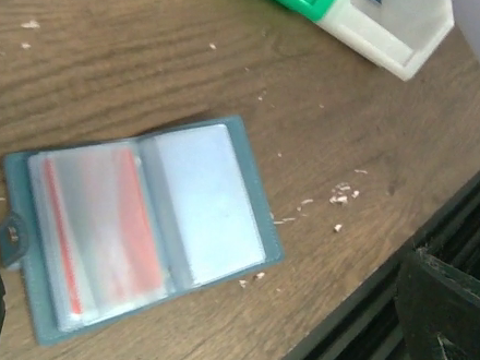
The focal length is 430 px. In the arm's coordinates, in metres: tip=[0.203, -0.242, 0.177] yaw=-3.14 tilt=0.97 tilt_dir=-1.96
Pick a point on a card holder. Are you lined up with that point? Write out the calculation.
Card holder: pixel (133, 224)
Where the gripper would land if lowered straight down: (52, 305)
Offset right in the picture ≈ 0.040 m
Offset up in the picture ≈ 0.045 m
Picture right, in the arm's axes = (cos(yaw), sin(yaw)) = (cos(-3.14), sin(-3.14)) = (-1.000, -0.002)
Picture up, in the arm's axes = (-sin(yaw), cos(yaw)) = (0.002, -1.000)
Move = offset right * picture right + offset up * picture up = 0.040 * (-1.000, -0.002) + 0.045 * (0.002, -1.000) = (-0.040, -0.045) m
Goal = tip + move = (0.203, -0.242) + (-0.040, -0.045) = (0.163, -0.287) m
Length of the move = sqrt((-0.040)^2 + (-0.045)^2) = 0.060 m
Lined up (within 0.02 m)? 0.060 >= 0.02, so no
